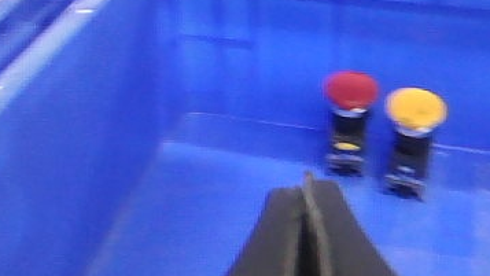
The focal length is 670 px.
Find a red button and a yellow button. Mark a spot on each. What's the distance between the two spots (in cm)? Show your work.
Red button: at (352, 89), depth ~ 45.4 cm
Yellow button: at (415, 107), depth ~ 44.0 cm
Offset across the image ~ 4.2 cm
Depth offset = 45.4 - 44.0 = 1.4 cm
Total distance = sqrt(offset across the image**2 + depth offset**2) = sqrt(4.2**2 + 1.4**2) = 4.4 cm
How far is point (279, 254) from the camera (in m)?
0.090
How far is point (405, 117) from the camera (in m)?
0.434
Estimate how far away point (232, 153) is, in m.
0.507
